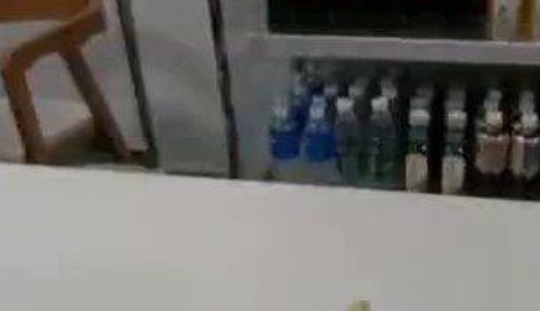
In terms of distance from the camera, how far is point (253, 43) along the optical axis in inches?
47.47

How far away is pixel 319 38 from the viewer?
3.767 ft

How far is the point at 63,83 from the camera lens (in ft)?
7.152

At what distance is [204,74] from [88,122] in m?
0.498

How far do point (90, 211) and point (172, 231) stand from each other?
80mm

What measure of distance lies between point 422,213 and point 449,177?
79.8cm

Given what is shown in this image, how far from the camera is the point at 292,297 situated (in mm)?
347

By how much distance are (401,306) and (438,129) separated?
934mm

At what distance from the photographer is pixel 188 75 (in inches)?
78.97

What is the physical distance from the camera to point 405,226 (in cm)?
40.4

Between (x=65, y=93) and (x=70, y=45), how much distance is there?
77.8 cm

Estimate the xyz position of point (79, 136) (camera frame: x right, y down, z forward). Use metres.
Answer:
(-0.470, -0.042, 1.569)

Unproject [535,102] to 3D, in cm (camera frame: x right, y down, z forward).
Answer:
(54.4, -11.0, 117.0)

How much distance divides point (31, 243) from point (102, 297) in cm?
9.6

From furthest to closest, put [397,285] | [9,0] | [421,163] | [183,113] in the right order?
1. [183,113]
2. [9,0]
3. [421,163]
4. [397,285]

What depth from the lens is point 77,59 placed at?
4.877ft

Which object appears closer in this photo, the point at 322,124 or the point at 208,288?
the point at 208,288

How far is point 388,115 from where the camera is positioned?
3.917ft

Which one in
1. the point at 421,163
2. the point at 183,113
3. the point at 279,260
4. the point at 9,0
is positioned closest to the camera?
the point at 279,260

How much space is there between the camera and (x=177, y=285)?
37.2 centimetres

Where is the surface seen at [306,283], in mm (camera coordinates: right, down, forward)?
(23, 78, 358)

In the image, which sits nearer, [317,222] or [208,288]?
[208,288]

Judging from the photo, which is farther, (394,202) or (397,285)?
(394,202)
